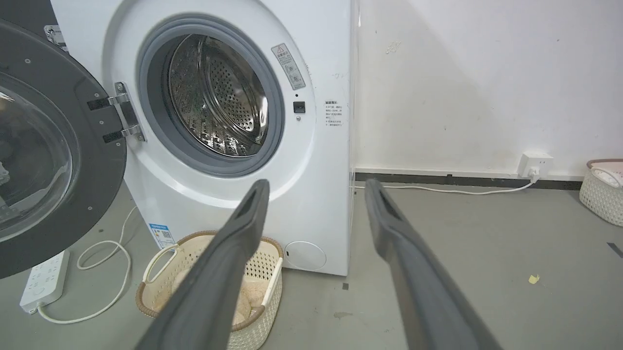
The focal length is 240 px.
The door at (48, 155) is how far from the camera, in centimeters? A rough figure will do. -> The camera is 43 centimeters from the door at (48, 155).
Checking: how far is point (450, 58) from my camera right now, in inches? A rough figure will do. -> 32 inches, roughly.
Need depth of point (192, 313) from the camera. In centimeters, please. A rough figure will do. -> 6 centimeters.
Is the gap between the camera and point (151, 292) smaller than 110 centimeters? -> Yes.
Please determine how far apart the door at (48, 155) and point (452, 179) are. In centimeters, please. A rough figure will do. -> roughly 124 centimeters
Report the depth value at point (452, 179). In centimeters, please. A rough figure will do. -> I'd estimate 101 centimeters.
